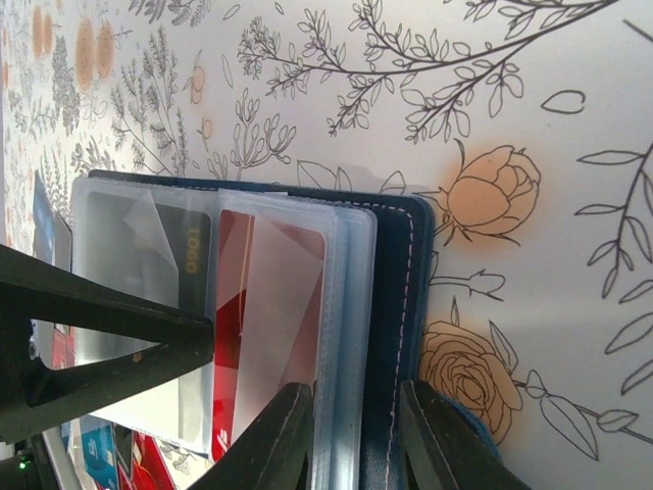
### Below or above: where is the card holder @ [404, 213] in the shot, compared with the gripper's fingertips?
Above

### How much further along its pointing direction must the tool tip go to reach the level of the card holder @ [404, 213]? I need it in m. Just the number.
0.016

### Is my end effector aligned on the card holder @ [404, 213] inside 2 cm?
Nope

